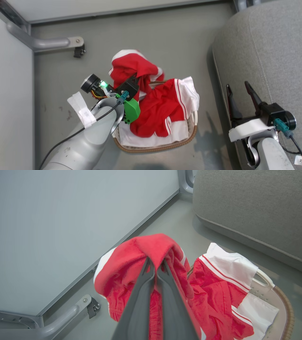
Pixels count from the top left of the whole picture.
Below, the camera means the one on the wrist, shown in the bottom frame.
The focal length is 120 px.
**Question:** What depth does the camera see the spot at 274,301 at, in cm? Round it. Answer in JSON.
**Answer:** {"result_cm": 27}

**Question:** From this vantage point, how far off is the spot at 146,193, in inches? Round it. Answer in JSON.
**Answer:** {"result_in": 22}

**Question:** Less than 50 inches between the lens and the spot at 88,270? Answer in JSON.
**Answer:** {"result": true}

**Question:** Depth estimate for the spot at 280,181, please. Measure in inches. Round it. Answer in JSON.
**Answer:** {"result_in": 9}

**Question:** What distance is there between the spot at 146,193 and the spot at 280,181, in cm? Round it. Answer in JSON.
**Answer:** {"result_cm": 47}

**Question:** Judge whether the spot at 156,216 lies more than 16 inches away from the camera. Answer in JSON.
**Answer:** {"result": true}

